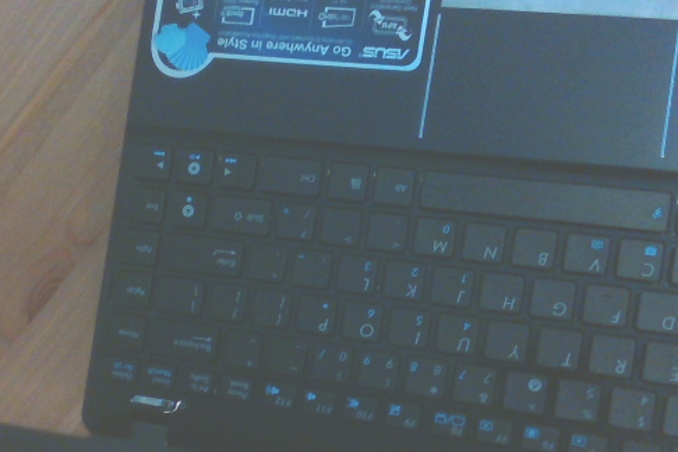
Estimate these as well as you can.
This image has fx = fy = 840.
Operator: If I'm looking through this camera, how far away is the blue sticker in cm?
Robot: 34.4
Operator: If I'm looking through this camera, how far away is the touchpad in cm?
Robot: 32.2
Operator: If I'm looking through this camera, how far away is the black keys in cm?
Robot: 32.5
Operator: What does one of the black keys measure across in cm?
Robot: 1.4
